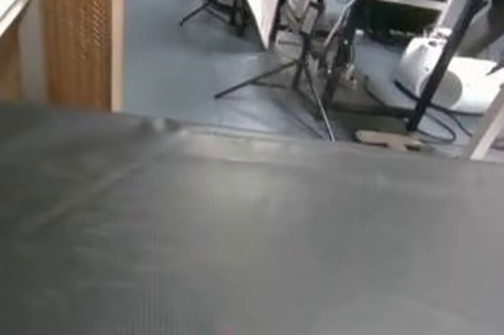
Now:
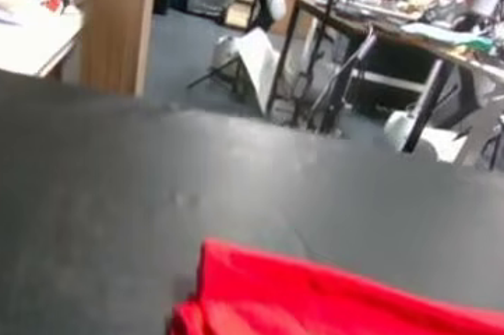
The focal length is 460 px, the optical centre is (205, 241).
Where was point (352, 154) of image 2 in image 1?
[428, 180]
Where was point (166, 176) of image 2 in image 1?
[150, 299]
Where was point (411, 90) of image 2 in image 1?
[429, 8]
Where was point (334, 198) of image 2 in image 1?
[425, 296]
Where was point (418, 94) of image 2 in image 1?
[436, 13]
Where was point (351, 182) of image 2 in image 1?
[441, 247]
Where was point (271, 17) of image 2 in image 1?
out of view
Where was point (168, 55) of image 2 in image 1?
out of view
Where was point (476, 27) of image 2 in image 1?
out of view
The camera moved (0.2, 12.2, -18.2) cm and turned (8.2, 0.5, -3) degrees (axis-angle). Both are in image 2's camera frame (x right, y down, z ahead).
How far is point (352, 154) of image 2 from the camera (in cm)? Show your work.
Match in image 1: (428, 180)
Lens distortion: small
Without the rotation = (428, 180) rotated by (-8.2, -0.5, 3) degrees = (423, 258)
Parallax in y = 258 - 154 = 104 px
Pixels from centre = 258 - 241 = 17 px
Depth = (focal length * move down - pixels from centre * move ahead) / parallax = (460 * 12.2 - 17 * (-18.2)) / 104 = (5612 - (-309.4)) / 104 = 5921.4 / 104 = 56.9 cm
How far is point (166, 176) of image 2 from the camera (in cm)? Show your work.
Match in image 1: (150, 299)
Lens distortion: small
Without the rotation = (150, 299) rotated by (-8.2, -0.5, 3) degrees = (139, 364)
Parallax in y = 364 - 176 = 188 px
Pixels from centre = 364 - 241 = 123 px
Depth = (focal length * move down - pixels from centre * move ahead) / parallax = (460 * 12.2 - 123 * (-18.2)) / 188 = (5612 - (-2238.6)) / 188 = 7850.6 / 188 = 41.8 cm
